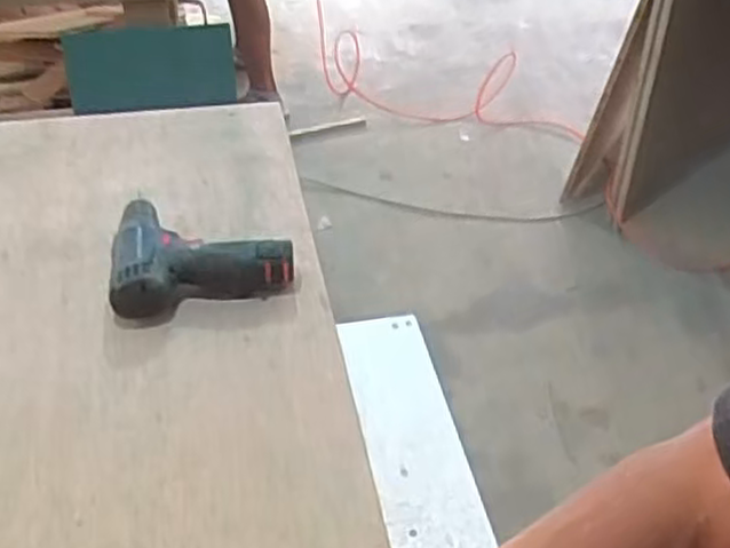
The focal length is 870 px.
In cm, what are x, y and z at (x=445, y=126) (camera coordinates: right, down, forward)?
(25.9, -47.2, 275.7)

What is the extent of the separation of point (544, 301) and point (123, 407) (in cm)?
143.3

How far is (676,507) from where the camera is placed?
371 mm

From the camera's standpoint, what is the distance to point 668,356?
1.929 metres

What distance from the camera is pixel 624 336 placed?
1997 mm

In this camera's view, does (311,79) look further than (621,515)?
Yes

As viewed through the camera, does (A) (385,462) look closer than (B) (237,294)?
Yes

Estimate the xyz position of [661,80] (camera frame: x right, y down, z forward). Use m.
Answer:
(0.689, -0.448, 1.970)

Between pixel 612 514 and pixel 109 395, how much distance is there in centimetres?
54.8

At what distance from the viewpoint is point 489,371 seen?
1.880 m

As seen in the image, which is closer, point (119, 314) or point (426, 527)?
point (426, 527)

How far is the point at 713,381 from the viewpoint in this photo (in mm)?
1892

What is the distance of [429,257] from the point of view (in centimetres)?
211.4

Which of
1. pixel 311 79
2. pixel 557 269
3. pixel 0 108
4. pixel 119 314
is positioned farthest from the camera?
pixel 311 79

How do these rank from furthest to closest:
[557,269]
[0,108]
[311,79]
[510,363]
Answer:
[311,79] → [0,108] → [557,269] → [510,363]

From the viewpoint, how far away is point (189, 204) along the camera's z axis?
40.80 inches

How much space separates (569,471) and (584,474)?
29 mm

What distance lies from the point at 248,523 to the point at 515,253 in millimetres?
1571

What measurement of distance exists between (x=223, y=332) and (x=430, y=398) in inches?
8.53

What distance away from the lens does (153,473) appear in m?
0.747

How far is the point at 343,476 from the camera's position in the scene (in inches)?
29.90

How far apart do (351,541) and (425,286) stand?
1.335 metres

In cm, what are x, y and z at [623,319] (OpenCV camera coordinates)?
(60.5, 10.6, 204.2)
